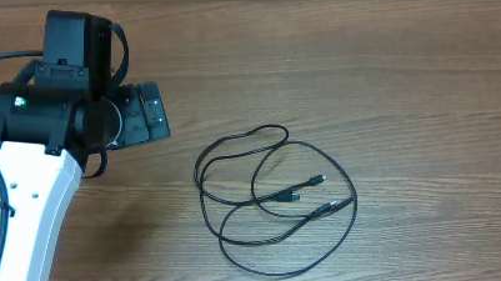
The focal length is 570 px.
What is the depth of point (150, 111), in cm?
66.4
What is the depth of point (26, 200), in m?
0.44
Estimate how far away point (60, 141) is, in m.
0.45
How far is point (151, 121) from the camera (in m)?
0.67
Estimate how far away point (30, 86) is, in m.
0.48
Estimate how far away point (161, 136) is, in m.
0.67
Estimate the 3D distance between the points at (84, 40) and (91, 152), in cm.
16.3
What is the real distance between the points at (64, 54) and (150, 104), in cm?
15.7
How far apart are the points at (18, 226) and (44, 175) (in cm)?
4.4
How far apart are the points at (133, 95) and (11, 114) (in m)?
0.20
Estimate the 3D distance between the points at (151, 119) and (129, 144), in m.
0.04
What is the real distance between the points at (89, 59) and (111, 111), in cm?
7.4
